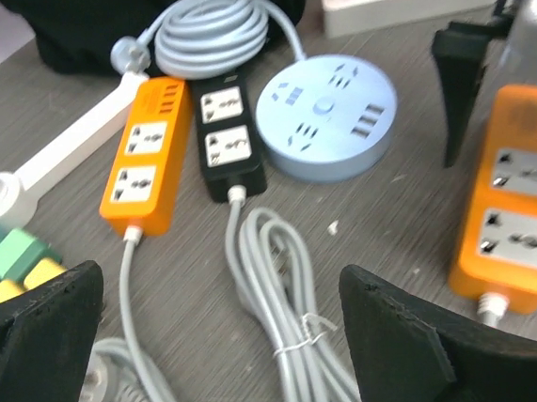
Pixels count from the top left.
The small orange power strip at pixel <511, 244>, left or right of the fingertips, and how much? Roughly 16.4 centimetres to the right.
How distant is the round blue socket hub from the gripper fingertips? Around 21.0 centimetres, I'd say.
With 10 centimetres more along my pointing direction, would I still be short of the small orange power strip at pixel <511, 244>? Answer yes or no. no
